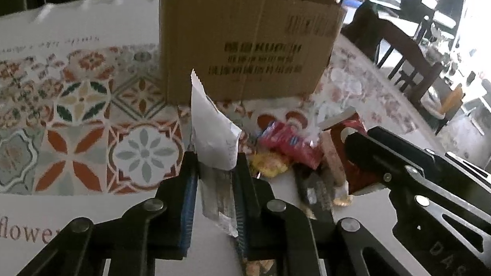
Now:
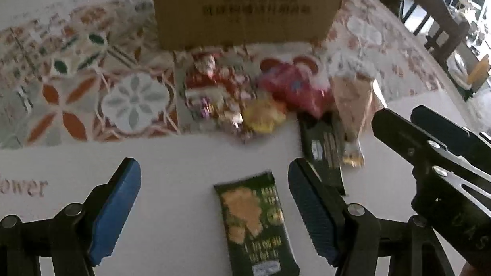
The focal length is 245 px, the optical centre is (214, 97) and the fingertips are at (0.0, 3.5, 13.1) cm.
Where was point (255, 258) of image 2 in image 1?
out of view
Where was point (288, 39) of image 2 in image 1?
[280, 95]
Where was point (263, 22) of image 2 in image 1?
[260, 80]
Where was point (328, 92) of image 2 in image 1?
[317, 146]
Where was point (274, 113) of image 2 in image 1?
[278, 162]
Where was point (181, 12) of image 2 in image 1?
[188, 72]
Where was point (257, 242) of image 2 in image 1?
[270, 275]
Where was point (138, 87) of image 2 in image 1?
[148, 141]
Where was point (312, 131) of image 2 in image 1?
[307, 181]
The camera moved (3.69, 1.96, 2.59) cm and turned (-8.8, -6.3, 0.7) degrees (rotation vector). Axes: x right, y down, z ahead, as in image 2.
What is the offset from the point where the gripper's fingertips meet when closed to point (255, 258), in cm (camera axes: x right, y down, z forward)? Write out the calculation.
Match in image 1: out of view, so can't triangulate
Depth ≈ 14.5 cm
Right of the camera ≈ 3.0 cm
Down from the camera ≈ 11.5 cm
From the fingertips = (right, down, depth) - fingertips = (3.0, 11.5, 14.5) - (0.0, 3.5, 13.1) = (3.0, 8.0, 1.4) cm
Between the fingers? no
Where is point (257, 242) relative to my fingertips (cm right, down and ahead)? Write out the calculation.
Match in image 1: (270, 275)
Lens distortion: too large to triangulate
Depth ≈ 15.3 cm
Right of the camera ≈ 3.1 cm
Down from the camera ≈ 10.5 cm
From the fingertips = (right, down, depth) - fingertips = (3.1, 10.5, 15.3) - (0.0, 3.5, 13.1) = (3.1, 7.0, 2.2) cm
Between the fingers? no
